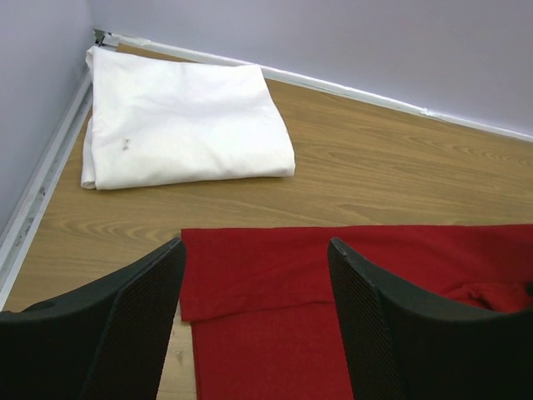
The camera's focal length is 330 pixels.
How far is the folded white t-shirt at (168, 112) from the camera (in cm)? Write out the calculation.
Physical span ≈ 24.3 cm
Edge pixels: (92, 112), (278, 112)
Span in pixels = 278 − 92 = 186 px
Distance = focal length × physical span / span in pixels = 330 × 24.3 / 186 = 43.1 cm
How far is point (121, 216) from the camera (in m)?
0.38
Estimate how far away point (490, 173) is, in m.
0.59
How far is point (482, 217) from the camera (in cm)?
53.1
